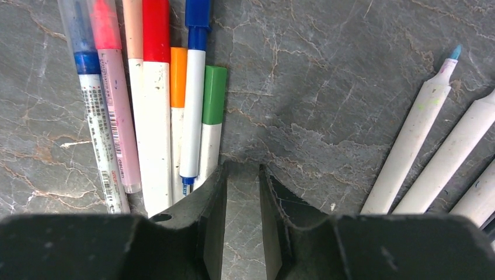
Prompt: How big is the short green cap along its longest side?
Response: 30 millimetres or so.

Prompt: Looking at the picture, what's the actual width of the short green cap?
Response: About 11 millimetres, judging by the image.

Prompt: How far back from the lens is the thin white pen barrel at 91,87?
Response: It's about 130 millimetres away.

